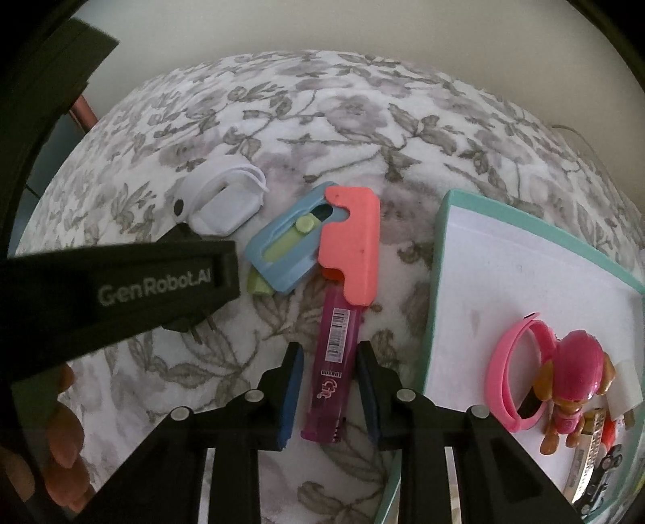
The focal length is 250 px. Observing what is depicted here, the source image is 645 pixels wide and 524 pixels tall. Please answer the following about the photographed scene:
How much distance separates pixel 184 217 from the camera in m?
0.119

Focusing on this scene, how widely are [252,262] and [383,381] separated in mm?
87

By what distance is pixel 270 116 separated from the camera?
0.197 m

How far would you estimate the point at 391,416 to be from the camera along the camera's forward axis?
0.070 metres

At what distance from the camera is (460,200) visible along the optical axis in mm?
122

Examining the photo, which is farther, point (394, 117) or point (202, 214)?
point (394, 117)

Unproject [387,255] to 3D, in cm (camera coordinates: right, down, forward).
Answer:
(3.5, -1.7, 14.1)

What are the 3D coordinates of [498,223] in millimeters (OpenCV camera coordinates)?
(108, -38, 126)

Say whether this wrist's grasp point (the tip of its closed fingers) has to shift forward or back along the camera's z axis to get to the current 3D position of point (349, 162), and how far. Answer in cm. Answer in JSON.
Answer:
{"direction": "forward", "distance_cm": 3.4}

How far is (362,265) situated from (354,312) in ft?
0.077

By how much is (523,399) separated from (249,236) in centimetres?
19.9

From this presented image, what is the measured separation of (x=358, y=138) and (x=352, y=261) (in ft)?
0.395

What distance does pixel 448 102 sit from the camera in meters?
0.197

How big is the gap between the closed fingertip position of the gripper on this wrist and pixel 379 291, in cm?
4.3

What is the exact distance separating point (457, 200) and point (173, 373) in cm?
19.8

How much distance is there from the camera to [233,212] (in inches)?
5.75

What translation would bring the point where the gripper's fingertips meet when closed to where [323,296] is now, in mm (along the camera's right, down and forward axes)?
(-3, -30, 6)

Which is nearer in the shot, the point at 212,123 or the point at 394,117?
the point at 394,117

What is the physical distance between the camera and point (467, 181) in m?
0.145

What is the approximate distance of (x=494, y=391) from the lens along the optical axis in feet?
0.317

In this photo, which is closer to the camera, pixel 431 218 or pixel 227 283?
pixel 227 283

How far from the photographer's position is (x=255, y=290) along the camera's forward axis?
12.7cm

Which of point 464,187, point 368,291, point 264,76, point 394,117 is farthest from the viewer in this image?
point 264,76

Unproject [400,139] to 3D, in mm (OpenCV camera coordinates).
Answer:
(60, -120, 174)

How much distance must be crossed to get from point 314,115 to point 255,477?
25.2 centimetres

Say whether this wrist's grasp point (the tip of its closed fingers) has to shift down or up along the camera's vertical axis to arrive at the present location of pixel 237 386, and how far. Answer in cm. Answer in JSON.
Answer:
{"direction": "down", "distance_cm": 2.0}

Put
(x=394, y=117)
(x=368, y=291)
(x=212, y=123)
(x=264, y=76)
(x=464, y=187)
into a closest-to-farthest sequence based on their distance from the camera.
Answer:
(x=368, y=291)
(x=464, y=187)
(x=394, y=117)
(x=212, y=123)
(x=264, y=76)
